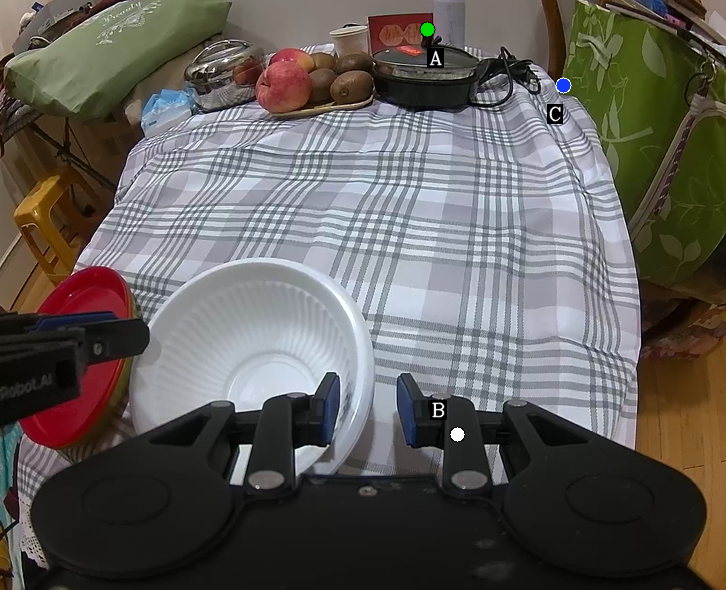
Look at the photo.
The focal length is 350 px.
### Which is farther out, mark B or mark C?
mark C

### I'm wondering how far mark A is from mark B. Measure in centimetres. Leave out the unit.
80.0

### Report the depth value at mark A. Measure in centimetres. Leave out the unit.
58.0

